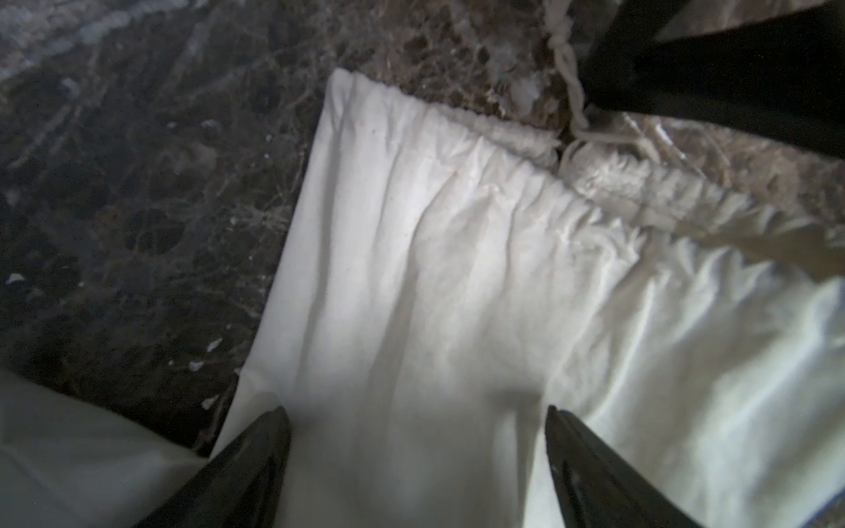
<question>What is the lateral distance, with direction, from the gripper tips to the cream cloth soil bag located at <468, 301>? Answer in cm.</question>
<answer>right by 1.7 centimetres</answer>
<question>how much further does the gripper need to advance to be level with the cream cloth soil bag located at <468, 301>
Answer in cm.</question>
<answer>~1.8 centimetres</answer>
<question>Hand frame: the cream cloth soil bag located at <468, 301>'s up/down offset from the tool axis? Answer in cm.</question>
<answer>up by 3.2 centimetres</answer>
